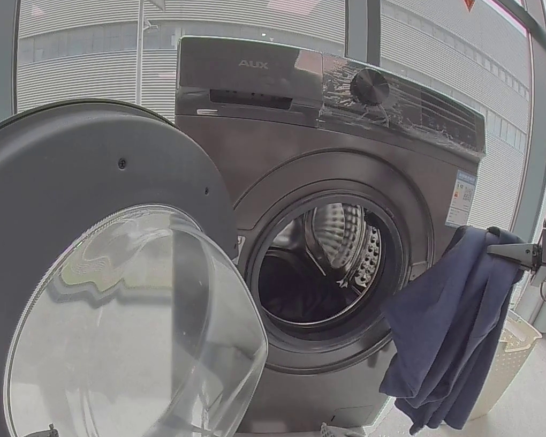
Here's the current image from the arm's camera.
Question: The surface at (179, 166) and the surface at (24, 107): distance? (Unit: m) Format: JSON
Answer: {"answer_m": 1.261}

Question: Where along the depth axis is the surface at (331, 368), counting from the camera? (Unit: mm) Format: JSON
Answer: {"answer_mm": 581}

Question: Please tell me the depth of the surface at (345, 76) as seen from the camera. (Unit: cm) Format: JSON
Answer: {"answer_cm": 44.3}

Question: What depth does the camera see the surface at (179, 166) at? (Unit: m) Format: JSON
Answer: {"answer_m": 0.249}

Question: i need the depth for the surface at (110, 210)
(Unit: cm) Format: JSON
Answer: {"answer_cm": 17.7}

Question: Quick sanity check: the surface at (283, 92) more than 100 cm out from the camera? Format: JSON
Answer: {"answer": false}

